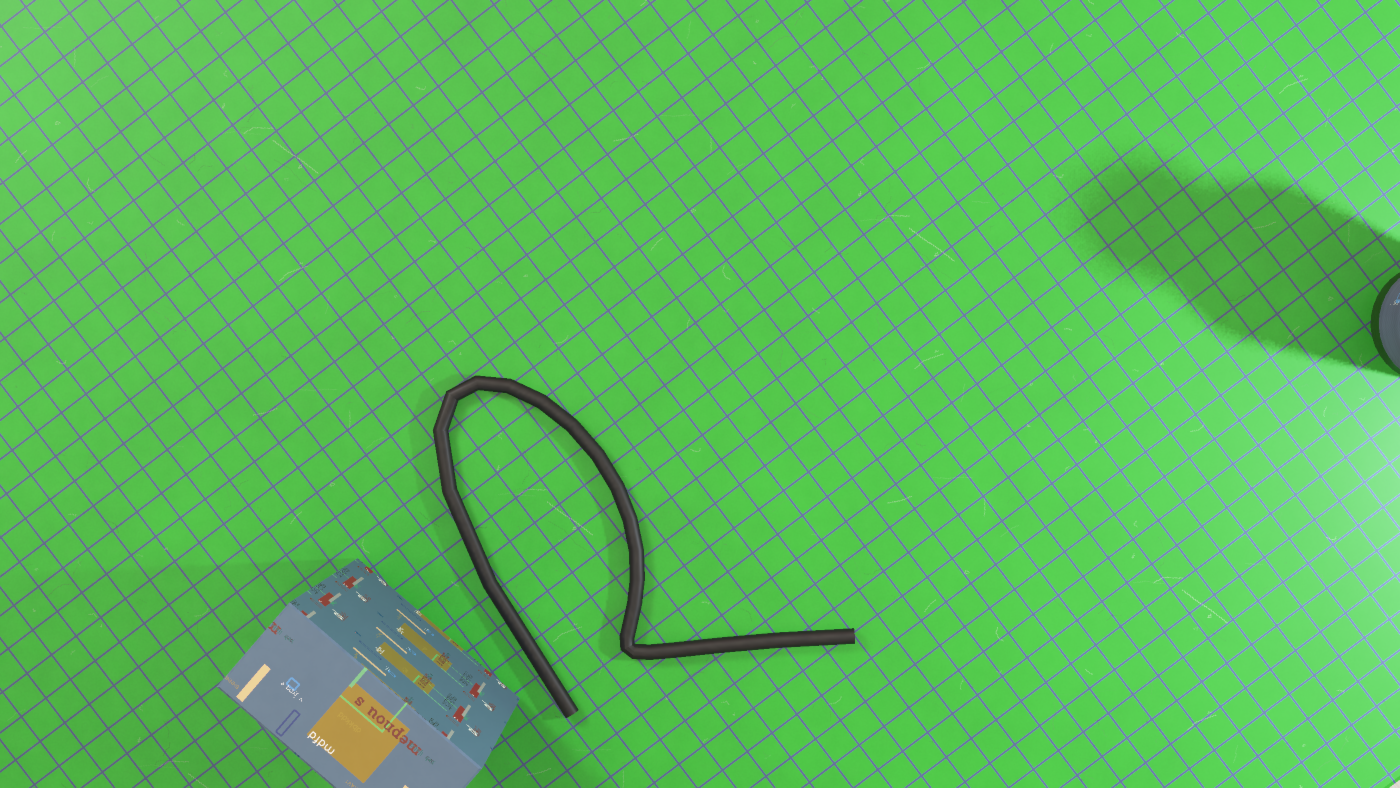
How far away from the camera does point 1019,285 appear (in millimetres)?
1143

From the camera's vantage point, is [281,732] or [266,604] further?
[266,604]

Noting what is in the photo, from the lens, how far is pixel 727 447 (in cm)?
114.6

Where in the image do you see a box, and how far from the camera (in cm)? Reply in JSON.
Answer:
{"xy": [370, 689], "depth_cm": 96.8}

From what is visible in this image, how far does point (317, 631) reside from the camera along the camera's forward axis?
968 mm

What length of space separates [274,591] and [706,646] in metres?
0.181

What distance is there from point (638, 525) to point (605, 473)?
2.6cm

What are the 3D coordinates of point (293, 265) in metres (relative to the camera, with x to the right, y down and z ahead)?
(-0.168, -0.053, 1.145)

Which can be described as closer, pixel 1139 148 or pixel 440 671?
pixel 440 671

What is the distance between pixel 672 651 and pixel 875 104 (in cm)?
24.0

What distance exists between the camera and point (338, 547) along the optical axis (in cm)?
114.8

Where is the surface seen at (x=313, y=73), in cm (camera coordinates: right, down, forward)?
(-15.9, -13.2, 114.3)

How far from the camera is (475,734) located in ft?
3.321

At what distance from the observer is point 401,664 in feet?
3.353

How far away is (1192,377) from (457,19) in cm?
33.7

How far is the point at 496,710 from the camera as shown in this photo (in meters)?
1.085

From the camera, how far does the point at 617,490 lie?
1.140m

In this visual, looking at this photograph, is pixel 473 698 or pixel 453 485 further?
pixel 453 485
